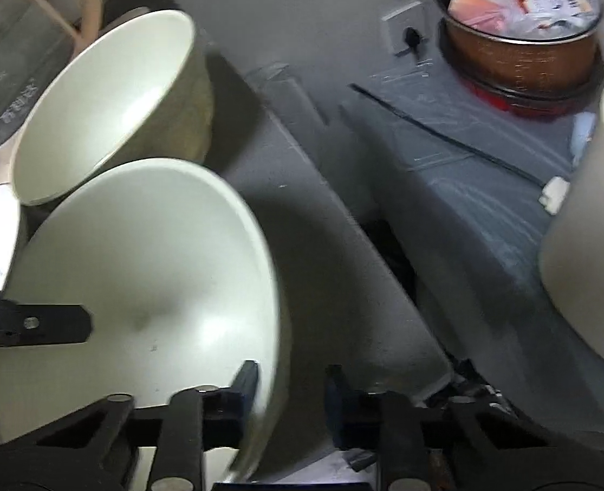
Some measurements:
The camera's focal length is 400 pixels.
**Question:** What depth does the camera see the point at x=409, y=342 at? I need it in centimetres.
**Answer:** 16.5

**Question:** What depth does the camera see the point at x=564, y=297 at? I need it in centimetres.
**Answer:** 32.4

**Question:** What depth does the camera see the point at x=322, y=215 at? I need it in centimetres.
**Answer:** 20.5

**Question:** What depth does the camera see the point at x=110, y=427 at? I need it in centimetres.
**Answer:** 6.9

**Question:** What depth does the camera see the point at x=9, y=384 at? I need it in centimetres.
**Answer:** 14.4

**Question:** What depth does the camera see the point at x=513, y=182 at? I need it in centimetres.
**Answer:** 42.2

